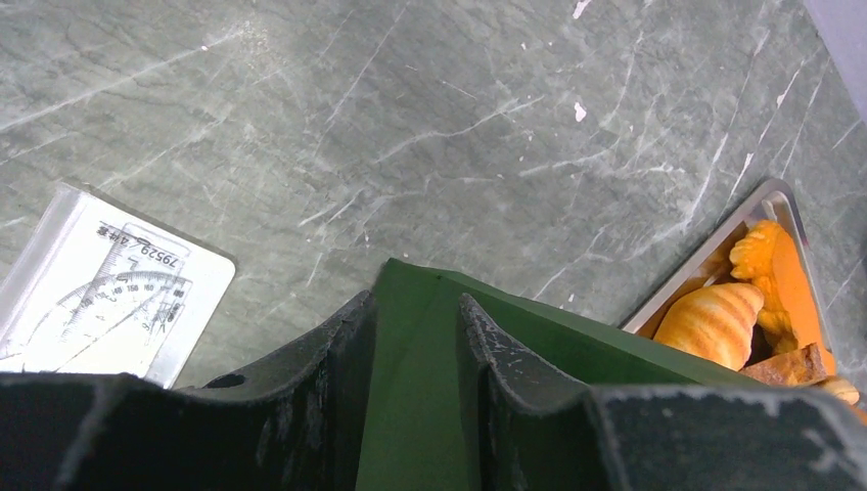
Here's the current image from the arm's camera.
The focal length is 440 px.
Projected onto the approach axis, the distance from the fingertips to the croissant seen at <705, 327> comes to 9.0 cm.
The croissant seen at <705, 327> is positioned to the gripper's right.
